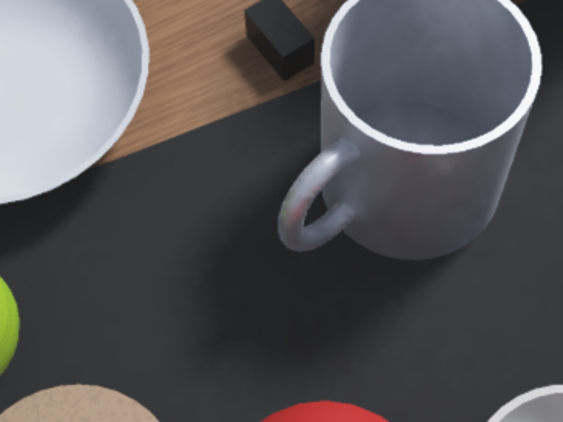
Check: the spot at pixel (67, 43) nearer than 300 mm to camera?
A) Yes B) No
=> B)
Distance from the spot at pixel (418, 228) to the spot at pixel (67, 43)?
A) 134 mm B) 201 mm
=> B)
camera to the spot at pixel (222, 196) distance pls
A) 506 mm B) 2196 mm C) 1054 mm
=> A)
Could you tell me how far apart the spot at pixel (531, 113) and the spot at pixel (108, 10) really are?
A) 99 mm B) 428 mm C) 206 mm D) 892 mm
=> C)
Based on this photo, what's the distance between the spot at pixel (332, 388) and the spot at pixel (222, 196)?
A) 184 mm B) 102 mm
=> B)
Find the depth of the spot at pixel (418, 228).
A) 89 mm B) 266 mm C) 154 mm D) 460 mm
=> D)
